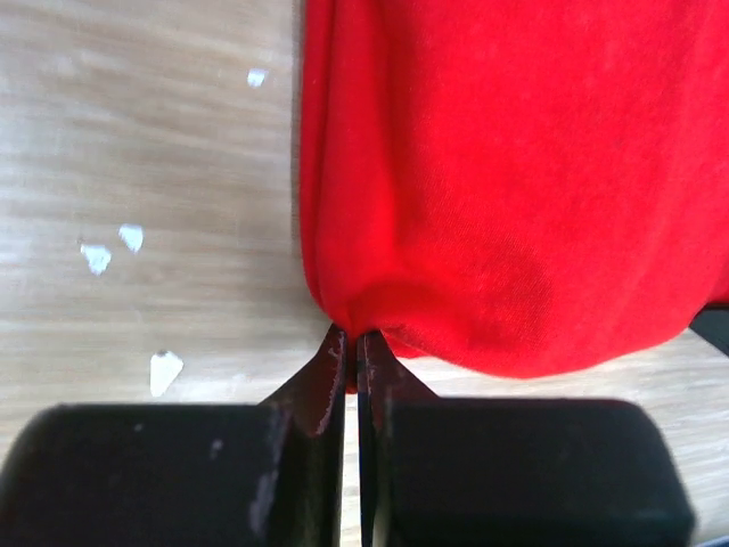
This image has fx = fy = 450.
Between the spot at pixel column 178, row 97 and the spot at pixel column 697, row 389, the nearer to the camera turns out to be the spot at pixel column 178, row 97.
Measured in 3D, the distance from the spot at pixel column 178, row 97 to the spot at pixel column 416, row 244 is 77 millimeters.
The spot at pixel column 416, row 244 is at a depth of 141 millimeters.
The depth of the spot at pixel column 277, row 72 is 110 millimeters.
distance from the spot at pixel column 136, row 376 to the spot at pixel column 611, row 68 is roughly 174 millimeters
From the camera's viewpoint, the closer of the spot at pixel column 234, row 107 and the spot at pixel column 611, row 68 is the spot at pixel column 234, row 107.
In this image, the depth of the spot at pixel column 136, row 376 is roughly 134 millimeters.
